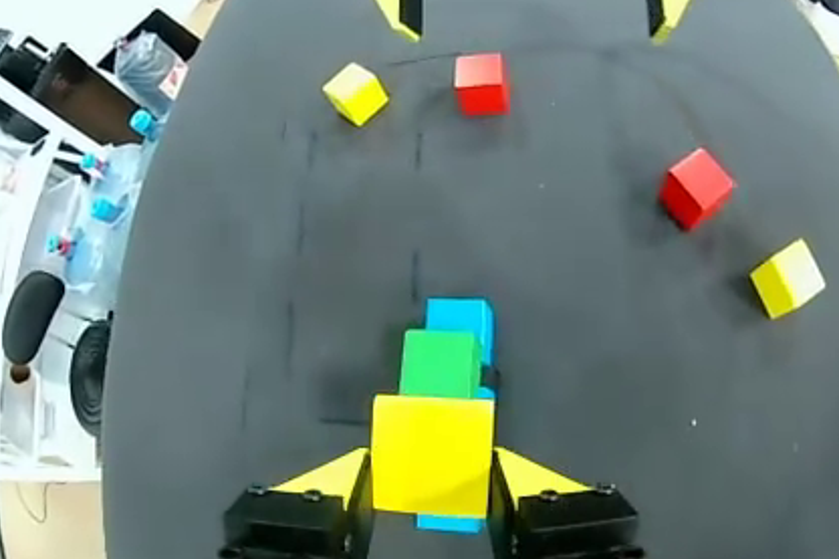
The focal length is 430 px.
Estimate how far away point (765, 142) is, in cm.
21.4
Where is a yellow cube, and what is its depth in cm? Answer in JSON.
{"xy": [430, 451], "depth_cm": 10.1}
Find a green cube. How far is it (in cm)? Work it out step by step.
Pixel: (438, 360)
Endpoints: (401, 361), (479, 367)
Size in the image = √((479 − 401)² + (367 − 361)²) = 78 px
Real size ≈ 3.3 cm
Depth = focal length × real size / size in the image = 430 × 3.3 / 78 = 18.2 cm
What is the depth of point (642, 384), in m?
0.20
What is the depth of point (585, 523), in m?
0.06
